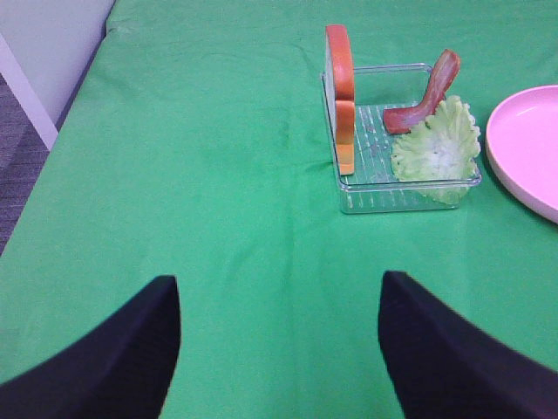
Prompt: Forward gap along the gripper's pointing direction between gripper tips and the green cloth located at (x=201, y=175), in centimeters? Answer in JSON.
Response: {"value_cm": 36.0}

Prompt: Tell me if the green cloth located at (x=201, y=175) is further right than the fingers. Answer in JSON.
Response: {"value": false}

